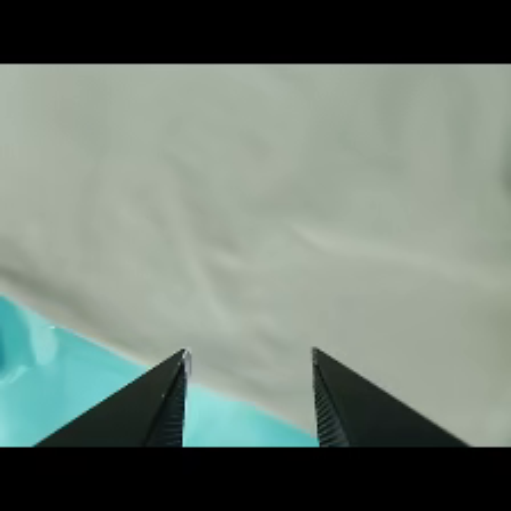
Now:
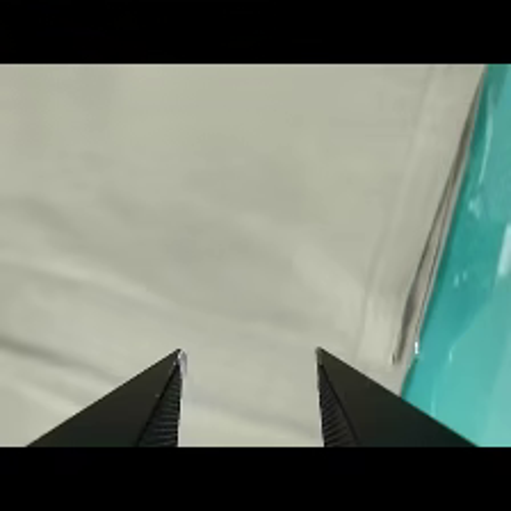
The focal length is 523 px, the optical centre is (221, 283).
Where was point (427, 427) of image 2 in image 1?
on the gripper
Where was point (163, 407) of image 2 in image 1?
on the gripper
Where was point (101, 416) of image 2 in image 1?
on the gripper
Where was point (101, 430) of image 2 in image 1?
on the gripper
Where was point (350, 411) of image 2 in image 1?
on the gripper
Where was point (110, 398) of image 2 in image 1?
on the gripper
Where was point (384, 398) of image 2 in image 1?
on the gripper
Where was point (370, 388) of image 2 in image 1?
on the gripper
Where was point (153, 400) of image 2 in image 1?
on the gripper
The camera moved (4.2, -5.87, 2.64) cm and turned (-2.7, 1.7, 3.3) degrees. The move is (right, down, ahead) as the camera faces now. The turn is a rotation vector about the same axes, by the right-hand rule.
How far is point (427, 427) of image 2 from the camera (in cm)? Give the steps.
Match in image 1: it moves with the camera, so can't triangulate
Estimated depth ≈ 11.0 cm
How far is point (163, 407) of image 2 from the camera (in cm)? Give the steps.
Match in image 1: it moves with the camera, so can't triangulate
Estimated depth ≈ 14.0 cm
